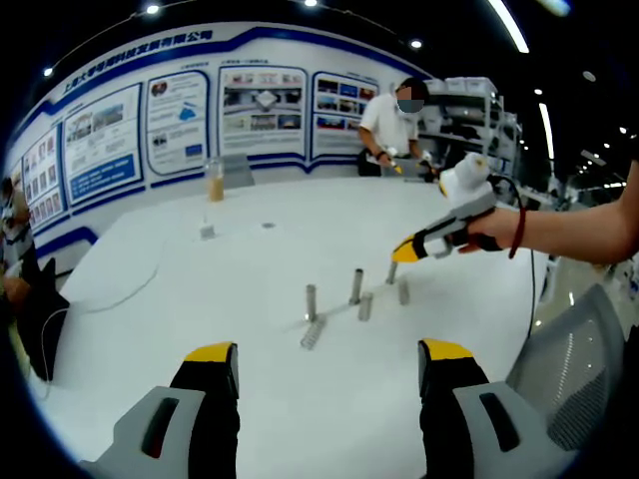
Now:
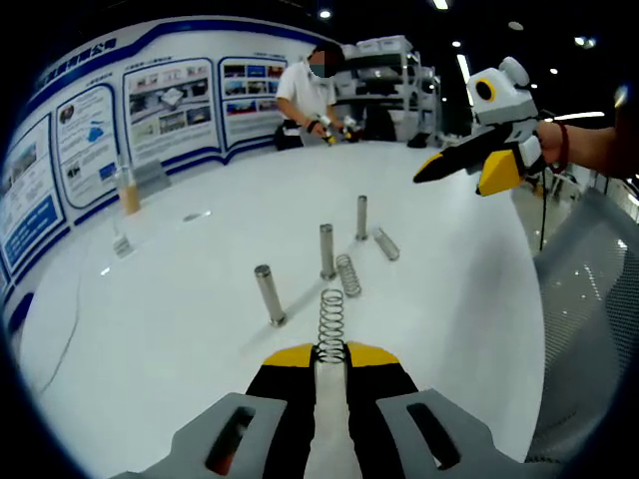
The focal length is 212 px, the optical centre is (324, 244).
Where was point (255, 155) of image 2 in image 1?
[335, 174]
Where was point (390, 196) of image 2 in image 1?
hidden
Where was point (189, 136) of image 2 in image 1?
[277, 138]
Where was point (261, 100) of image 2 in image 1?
[350, 119]
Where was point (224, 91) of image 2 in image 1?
[316, 104]
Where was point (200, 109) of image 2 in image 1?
[291, 116]
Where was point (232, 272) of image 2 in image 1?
[290, 280]
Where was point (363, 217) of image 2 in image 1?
[394, 267]
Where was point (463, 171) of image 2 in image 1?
hidden
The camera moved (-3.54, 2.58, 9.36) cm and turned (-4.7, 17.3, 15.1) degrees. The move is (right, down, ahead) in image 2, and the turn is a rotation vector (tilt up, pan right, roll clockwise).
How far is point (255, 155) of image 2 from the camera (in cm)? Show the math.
In image 1: (335, 174)
Lens distortion: too large to triangulate
Depth ≈ 225.9 cm
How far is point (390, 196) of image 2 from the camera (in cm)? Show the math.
In image 1: hidden, so can't triangulate
Depth ≈ 41.7 cm
